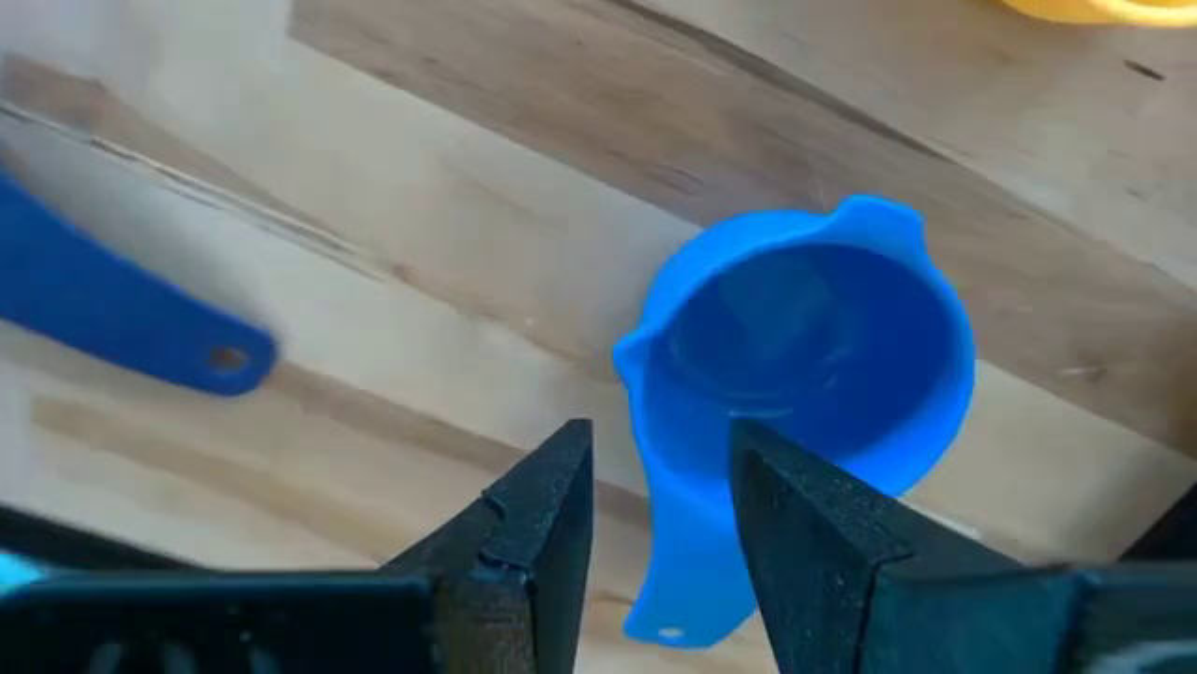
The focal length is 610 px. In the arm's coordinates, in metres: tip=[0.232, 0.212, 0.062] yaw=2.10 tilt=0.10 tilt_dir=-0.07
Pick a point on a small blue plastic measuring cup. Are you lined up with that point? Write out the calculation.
Small blue plastic measuring cup: pixel (805, 356)
Spot straight below the gripper: (664, 365)
Error right in the image ~ 0.042 m
Error up in the image ~ -0.015 m
Image right, in the arm's axes = (cos(yaw), sin(yaw)) = (cos(2.10), sin(2.10)) = (-0.505, 0.863)
Image up, in the arm's axes = (-sin(yaw), cos(yaw)) = (-0.863, -0.505)
Move = error right * image right + error up * image up = 0.042 * (-0.505, 0.863) + (-0.015) * (-0.863, -0.505) = (-0.008, 0.044) m
New position = tip + move = (0.232, 0.212) + (-0.008, 0.044) = (0.224, 0.256) m
Distance to move = sqrt((-0.008)**2 + 0.044**2) = 0.045 m
Lined up (within 0.02 m)? 0.045 >= 0.02, so no
